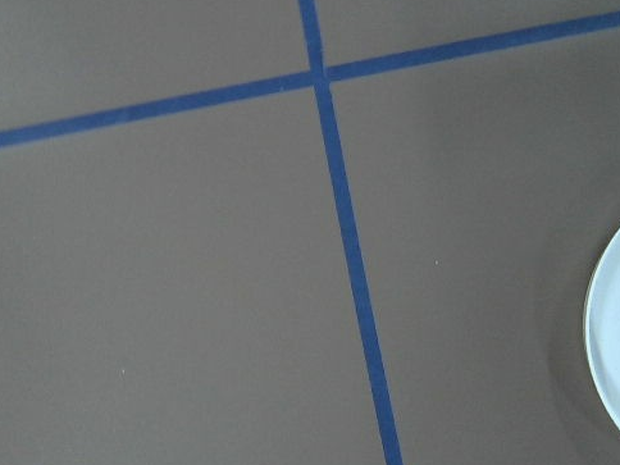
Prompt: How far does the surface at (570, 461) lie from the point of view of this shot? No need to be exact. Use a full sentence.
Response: The range from the camera to the surface at (570, 461) is 387 mm.

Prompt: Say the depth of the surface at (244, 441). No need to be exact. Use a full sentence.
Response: From where the picture was taken, the surface at (244, 441) is about 379 mm away.

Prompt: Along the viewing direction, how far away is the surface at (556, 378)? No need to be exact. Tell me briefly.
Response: The surface at (556, 378) sits 389 mm from the camera.

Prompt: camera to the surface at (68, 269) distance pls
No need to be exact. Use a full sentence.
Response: The surface at (68, 269) lies at roughly 381 mm from the camera.

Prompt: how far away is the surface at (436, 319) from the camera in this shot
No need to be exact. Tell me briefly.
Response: The surface at (436, 319) is at a depth of 389 mm.

